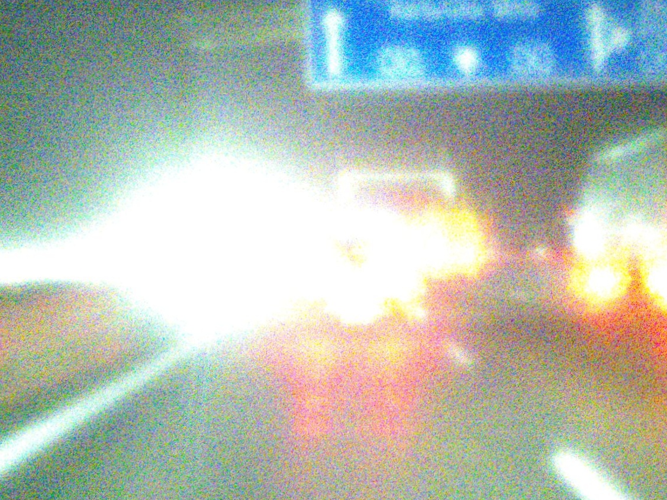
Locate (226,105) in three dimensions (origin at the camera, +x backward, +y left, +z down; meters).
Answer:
(-57.74, 3.02, -4.09)

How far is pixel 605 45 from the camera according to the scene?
2272 inches

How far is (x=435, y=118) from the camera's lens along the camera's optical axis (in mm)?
57822

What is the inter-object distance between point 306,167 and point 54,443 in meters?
42.2

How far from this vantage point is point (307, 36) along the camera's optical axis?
57.8m

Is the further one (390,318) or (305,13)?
(305,13)

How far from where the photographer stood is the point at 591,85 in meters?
57.7

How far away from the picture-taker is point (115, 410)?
19.4 meters

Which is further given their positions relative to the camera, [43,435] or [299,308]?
[299,308]

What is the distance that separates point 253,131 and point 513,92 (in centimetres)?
749

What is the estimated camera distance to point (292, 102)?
2280 inches

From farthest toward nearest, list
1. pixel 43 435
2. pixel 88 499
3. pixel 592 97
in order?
pixel 592 97
pixel 43 435
pixel 88 499

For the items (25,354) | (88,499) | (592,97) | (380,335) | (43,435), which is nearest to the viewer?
(88,499)

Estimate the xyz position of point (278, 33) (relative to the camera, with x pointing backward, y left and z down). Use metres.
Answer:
(-58.04, 1.57, -6.14)

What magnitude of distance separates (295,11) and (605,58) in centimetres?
894

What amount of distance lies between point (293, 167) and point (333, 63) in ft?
10.4

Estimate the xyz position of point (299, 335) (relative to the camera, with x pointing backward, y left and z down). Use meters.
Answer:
(-31.66, 0.53, 1.32)

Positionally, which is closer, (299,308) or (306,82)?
(299,308)

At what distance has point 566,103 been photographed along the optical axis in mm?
57711

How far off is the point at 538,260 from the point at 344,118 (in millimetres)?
6867

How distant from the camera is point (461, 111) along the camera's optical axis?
190ft

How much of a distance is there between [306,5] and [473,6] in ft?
15.6

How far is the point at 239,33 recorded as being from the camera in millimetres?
58068
